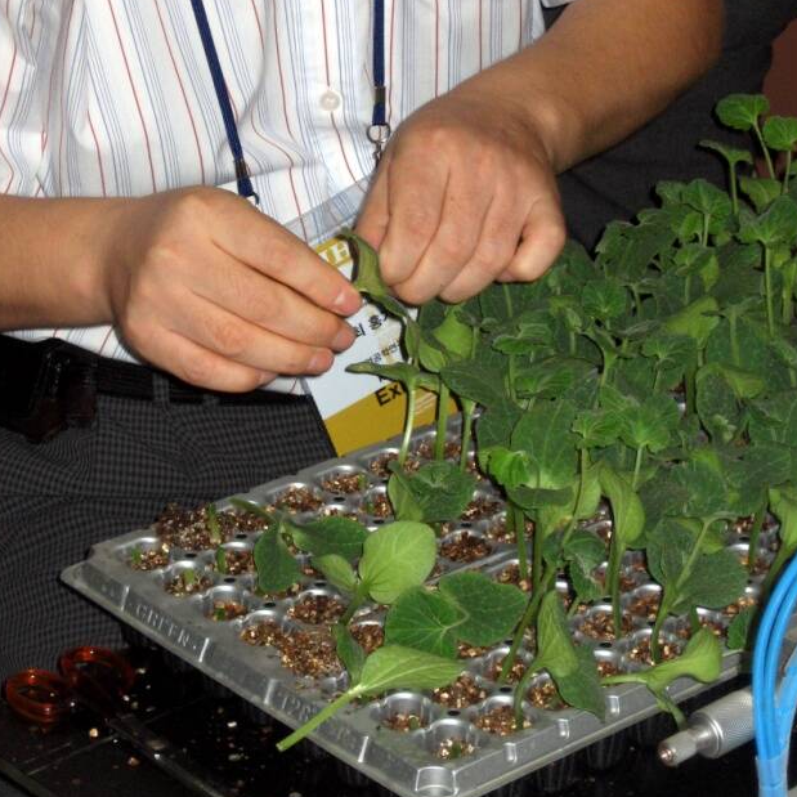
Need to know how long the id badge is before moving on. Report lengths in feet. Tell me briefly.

Roughly 0.5 feet at its longest.

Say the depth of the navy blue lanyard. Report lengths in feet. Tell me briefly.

It's roughly 5.7 feet from the lens.

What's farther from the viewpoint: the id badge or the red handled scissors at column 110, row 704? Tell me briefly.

The id badge is more distant.

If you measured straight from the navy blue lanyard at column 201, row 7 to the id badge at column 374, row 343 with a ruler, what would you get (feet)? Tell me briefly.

Roughly 0.8 feet.

